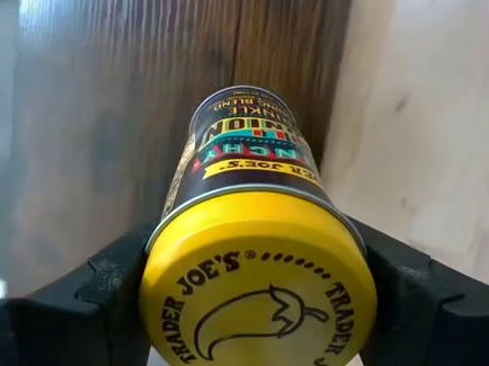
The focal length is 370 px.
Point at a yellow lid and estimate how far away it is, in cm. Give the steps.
Location: (257, 296)
Endpoints: (143, 278), (371, 278)
Apparent size = 371 - 143 = 228 px
Physical size ≈ 4.3 cm
Depth = focal length * physical size / apparent size = 370 * 4.3 / 228 = 7.0 cm
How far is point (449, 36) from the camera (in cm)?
23.4
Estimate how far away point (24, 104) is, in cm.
22.5
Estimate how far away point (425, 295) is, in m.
0.06
